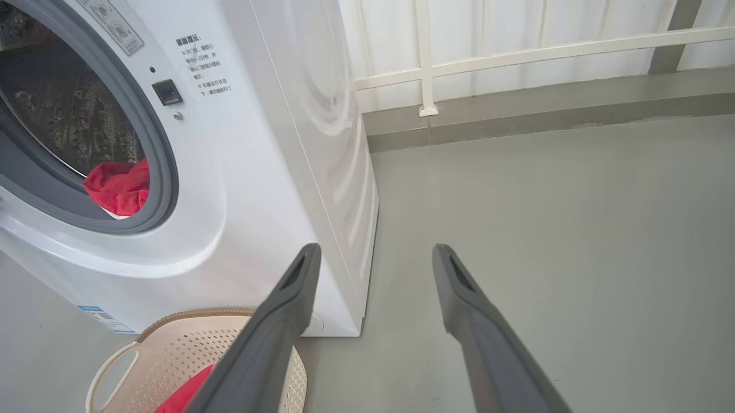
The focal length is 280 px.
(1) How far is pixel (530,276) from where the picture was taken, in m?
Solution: 0.528 m
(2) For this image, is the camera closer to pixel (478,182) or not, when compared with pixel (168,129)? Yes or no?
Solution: no
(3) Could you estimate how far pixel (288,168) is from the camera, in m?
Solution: 0.282 m
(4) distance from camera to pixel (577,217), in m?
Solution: 0.607 m
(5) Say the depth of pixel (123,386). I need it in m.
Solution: 0.410 m
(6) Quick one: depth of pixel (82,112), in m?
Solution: 0.503 m
